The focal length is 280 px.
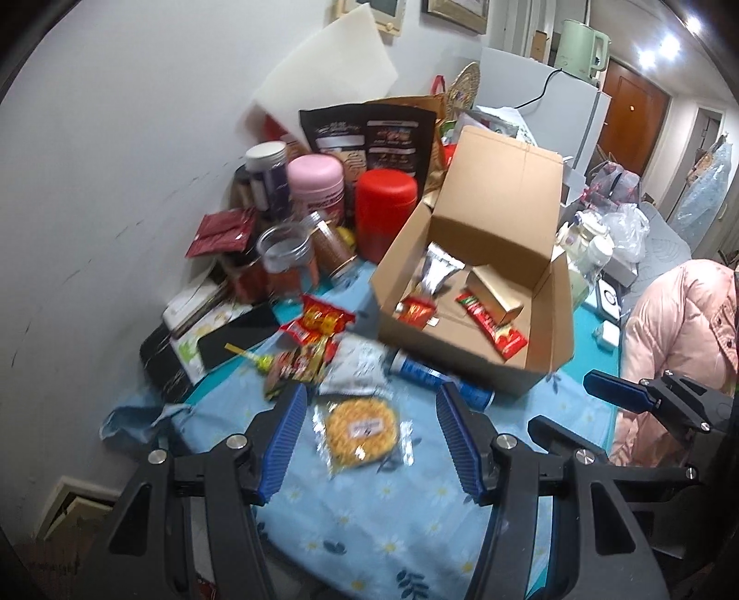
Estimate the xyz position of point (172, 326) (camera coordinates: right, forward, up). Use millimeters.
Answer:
(-328, 394, -23)

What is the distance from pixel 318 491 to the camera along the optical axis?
0.285m

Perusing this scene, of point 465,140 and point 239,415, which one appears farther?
point 465,140

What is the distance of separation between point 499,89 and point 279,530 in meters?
1.313

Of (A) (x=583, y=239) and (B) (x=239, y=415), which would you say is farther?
(A) (x=583, y=239)

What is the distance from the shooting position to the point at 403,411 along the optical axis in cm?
35.4

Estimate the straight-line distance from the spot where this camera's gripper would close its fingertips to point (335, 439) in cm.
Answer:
21.5

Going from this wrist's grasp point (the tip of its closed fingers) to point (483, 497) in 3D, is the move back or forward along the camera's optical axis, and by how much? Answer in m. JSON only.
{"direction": "back", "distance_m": 0.074}

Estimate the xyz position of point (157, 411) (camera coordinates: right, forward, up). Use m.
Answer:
(-0.421, 0.425, -0.196)

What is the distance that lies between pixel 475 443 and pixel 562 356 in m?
0.298

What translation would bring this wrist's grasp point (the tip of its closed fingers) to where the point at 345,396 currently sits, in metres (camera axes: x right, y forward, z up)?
(-0.030, 0.228, -0.074)

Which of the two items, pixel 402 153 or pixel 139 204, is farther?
pixel 402 153

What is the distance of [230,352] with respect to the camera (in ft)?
1.282

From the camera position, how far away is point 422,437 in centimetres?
33.3

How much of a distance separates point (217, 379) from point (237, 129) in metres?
0.408

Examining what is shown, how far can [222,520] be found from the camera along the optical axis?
0.046 meters

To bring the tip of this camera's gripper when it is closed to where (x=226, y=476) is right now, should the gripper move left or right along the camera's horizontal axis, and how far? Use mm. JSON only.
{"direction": "left", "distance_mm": 38}

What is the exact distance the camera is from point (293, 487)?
28.6cm

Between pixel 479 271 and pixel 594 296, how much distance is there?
0.303 metres

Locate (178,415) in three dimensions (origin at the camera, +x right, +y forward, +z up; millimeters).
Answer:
(-279, 327, -151)

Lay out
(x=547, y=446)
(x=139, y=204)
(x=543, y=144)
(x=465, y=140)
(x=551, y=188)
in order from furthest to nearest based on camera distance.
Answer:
1. (x=543, y=144)
2. (x=465, y=140)
3. (x=551, y=188)
4. (x=139, y=204)
5. (x=547, y=446)

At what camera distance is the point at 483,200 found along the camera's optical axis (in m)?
0.449

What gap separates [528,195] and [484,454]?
0.519 m

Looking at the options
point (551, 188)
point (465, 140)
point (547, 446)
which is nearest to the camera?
point (547, 446)

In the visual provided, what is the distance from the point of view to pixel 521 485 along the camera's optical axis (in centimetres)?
5.2

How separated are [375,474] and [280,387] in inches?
6.33

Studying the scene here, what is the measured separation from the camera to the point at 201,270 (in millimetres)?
460
